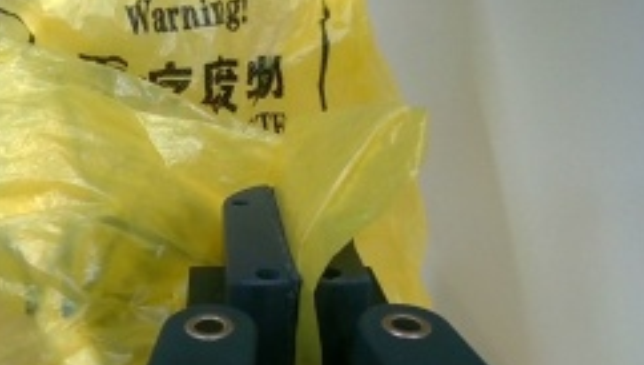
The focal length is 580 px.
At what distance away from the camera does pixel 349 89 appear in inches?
5.80

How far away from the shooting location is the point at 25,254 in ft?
0.302

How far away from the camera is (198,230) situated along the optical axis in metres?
0.115

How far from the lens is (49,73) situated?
11.4 cm

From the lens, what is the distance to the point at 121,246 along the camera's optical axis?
0.338 feet

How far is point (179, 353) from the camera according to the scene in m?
0.066

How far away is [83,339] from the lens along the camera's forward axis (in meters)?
0.101

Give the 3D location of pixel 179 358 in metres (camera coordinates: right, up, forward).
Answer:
(-0.017, -0.021, 0.065)

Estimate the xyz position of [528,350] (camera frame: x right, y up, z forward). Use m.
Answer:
(0.076, -0.063, 0.226)

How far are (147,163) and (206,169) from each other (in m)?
0.012

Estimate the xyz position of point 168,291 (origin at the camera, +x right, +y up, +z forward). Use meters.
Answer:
(-0.031, -0.022, 0.113)

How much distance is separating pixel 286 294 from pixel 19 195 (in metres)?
0.053

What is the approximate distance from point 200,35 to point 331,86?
0.034 metres

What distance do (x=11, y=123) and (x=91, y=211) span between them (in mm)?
24

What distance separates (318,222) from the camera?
96 millimetres

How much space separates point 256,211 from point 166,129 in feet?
0.103

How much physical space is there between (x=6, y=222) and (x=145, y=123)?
0.118ft

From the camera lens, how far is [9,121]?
10.4cm
